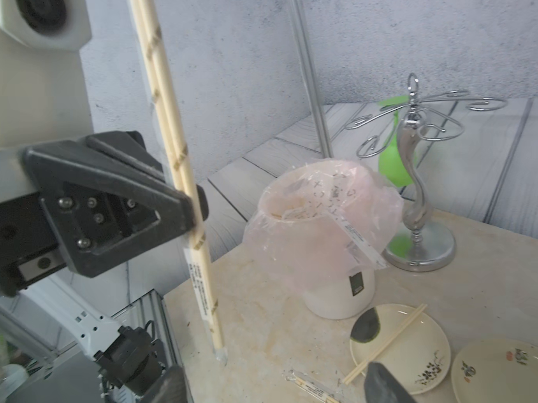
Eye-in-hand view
Give the along-axis distance from the fingertip plane to the black label.
~310 mm
how much left or right till im lined up with the black label
142 mm right
